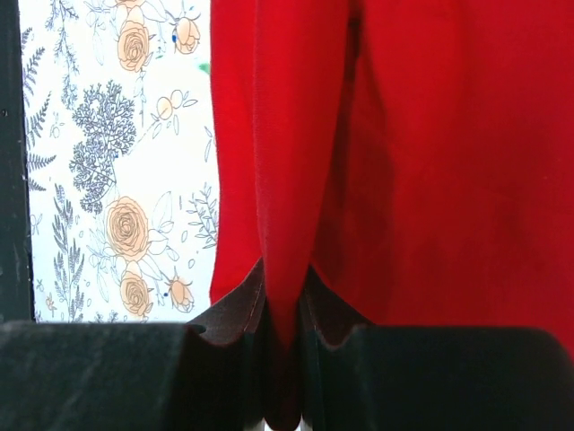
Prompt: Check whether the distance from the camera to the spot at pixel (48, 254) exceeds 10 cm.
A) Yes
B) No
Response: A

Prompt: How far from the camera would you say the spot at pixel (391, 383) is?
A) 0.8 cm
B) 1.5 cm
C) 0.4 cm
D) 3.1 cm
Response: D

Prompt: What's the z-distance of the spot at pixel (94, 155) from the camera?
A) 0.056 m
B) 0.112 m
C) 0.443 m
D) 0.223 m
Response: D

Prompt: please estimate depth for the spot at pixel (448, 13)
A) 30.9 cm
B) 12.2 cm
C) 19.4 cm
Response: B

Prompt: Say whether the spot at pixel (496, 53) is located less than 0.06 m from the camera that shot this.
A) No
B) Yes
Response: A

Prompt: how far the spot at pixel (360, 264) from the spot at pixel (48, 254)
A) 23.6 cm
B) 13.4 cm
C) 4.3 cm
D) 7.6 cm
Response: A

